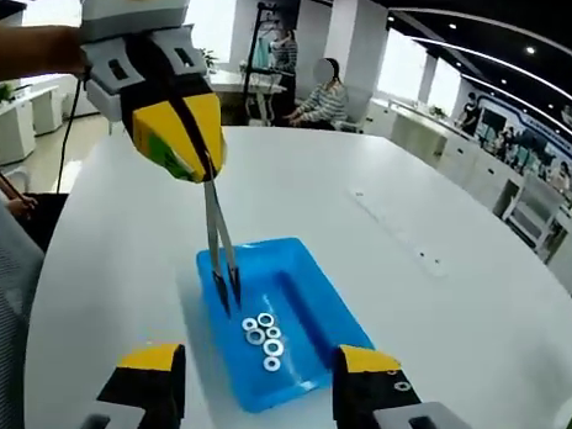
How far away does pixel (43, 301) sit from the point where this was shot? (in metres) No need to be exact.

0.20 metres

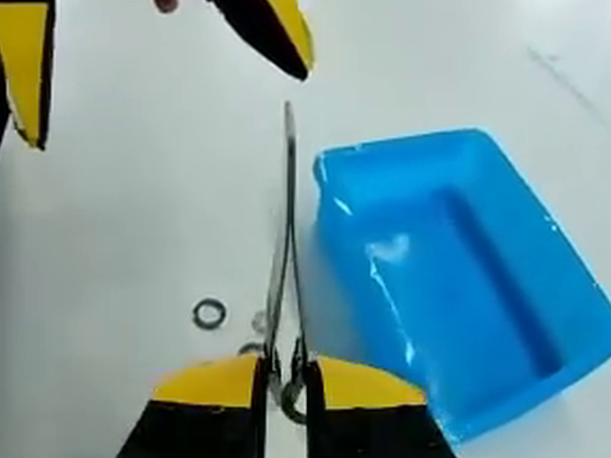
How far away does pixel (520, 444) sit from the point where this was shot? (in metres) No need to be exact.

0.20 metres

